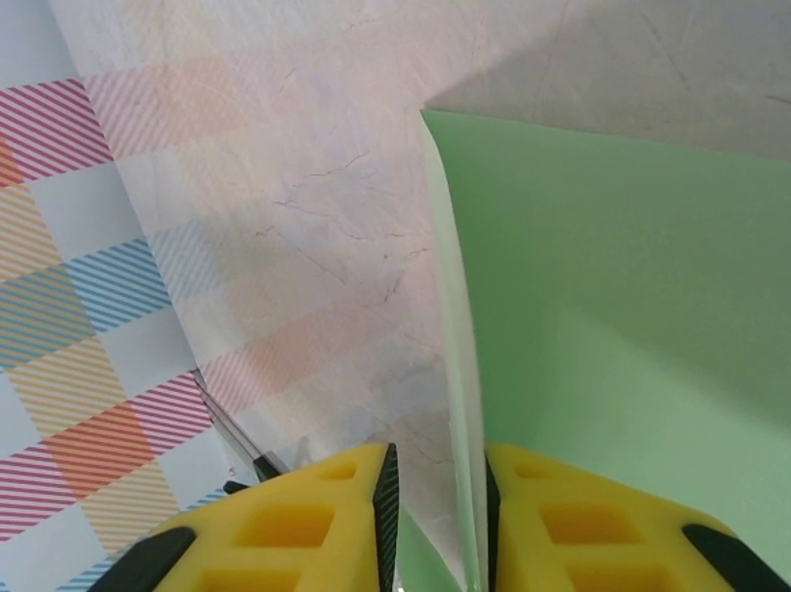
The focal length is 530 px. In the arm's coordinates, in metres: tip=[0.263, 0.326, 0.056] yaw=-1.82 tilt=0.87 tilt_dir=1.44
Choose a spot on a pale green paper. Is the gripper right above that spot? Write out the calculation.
Pale green paper: at (668, 293)
Spot straight below the gripper: (582, 362)
Gap right in the image ≈ 0.014 m
Gap up in the image ≈ 0.024 m
Image right, in the arm's axes = (cos(yaw), sin(yaw)) = (cos(-1.82), sin(-1.82)) = (-0.247, -0.969)
Image up, in the arm's axes = (-sin(yaw), cos(yaw)) = (0.969, -0.247)
Move = gap right * image right + gap up * image up = 0.014 * (-0.247, -0.969) + 0.024 * (0.969, -0.247) = (0.020, -0.019) m
Goal = tip + move = (0.263, 0.326) + (0.020, -0.019) = (0.283, 0.307) m
Distance to move = sqrt(0.020^2 + (-0.019)^2) = 0.028 m
Lined up (within 0.02 m)? 0.028 >= 0.02, so no
